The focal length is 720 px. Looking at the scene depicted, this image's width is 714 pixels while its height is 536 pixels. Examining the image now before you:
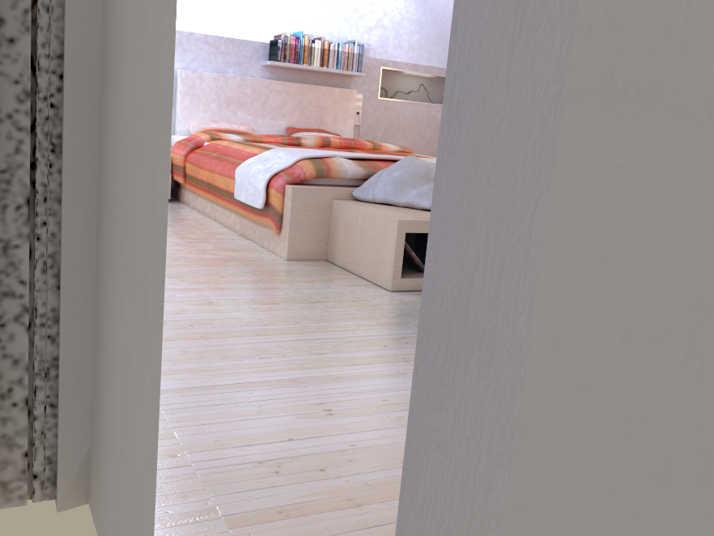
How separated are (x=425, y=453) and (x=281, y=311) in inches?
64.8

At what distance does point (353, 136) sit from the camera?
6831 mm

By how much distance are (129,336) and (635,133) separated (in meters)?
0.64

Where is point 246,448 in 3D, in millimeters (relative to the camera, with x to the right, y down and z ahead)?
(-227, 369, 1476)

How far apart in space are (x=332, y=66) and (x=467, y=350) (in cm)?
584

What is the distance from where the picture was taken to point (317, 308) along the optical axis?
264cm

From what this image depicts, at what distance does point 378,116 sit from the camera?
691 centimetres

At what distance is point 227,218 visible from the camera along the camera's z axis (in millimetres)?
4280

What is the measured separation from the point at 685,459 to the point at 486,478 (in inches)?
11.4

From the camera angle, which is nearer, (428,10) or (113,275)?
(113,275)

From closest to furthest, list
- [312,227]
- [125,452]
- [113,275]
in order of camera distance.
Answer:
1. [125,452]
2. [113,275]
3. [312,227]

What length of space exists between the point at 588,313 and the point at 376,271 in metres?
2.33

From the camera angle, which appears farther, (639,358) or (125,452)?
(125,452)

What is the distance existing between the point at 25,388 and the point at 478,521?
0.76 m

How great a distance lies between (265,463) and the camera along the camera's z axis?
1418mm

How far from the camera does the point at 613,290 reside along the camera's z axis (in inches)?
31.6

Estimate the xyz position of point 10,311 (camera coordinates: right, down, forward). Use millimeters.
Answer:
(-545, 68, 1128)

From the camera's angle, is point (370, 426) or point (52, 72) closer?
point (52, 72)

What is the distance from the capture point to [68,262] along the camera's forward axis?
3.70ft

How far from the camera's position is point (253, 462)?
1.42 m

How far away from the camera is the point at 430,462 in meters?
0.93

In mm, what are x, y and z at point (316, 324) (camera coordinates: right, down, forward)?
(-135, 190, 2427)

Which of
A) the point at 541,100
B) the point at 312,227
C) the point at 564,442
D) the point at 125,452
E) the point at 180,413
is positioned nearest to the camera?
the point at 541,100
